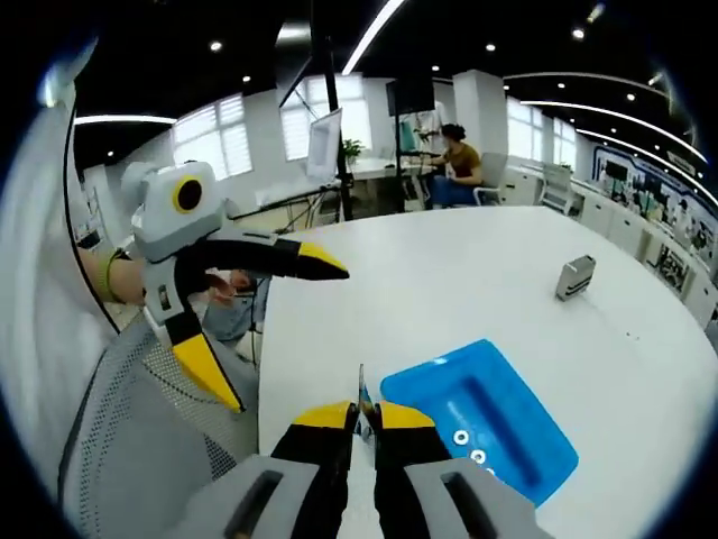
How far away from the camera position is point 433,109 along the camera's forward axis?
4.269 ft

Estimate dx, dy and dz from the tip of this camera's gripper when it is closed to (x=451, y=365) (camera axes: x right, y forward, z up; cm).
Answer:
(8.2, 8.4, -1.5)

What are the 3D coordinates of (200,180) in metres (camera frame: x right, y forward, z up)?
(-0.119, 0.131, 0.078)

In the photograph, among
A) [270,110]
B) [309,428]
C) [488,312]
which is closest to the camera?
[309,428]

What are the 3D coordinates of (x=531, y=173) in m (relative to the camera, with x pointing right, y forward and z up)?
(2.048, 2.093, 1.371)

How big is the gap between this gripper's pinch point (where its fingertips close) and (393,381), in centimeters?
7.2

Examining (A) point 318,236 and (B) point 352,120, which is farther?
(B) point 352,120

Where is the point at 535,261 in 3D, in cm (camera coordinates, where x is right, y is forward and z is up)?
(39.1, 43.0, 5.8)

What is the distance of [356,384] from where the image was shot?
0.809 ft

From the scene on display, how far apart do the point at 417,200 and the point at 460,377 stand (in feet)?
7.215

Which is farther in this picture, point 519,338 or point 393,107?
point 393,107

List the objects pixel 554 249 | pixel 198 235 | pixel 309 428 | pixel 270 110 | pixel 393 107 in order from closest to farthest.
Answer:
pixel 309 428 → pixel 198 235 → pixel 554 249 → pixel 393 107 → pixel 270 110

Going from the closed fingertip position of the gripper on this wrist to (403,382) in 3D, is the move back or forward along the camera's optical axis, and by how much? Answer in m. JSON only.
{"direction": "forward", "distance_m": 0.069}

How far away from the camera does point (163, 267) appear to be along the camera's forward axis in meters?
0.127

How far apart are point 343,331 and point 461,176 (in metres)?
1.930

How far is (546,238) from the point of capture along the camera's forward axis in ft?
1.734

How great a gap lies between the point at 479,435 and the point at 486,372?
0.216 ft

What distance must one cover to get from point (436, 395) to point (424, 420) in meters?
0.156

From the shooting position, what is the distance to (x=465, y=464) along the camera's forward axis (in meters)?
0.048

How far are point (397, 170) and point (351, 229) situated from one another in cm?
136.1

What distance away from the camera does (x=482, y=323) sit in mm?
301

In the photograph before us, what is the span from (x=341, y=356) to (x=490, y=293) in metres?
0.262

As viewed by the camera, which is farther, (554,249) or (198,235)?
(554,249)

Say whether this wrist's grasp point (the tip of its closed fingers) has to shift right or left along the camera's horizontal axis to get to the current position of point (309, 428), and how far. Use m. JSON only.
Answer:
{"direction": "left", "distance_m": 0.023}

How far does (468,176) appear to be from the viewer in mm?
1695

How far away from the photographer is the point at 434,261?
0.457 m

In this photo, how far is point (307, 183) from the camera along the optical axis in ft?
2.573
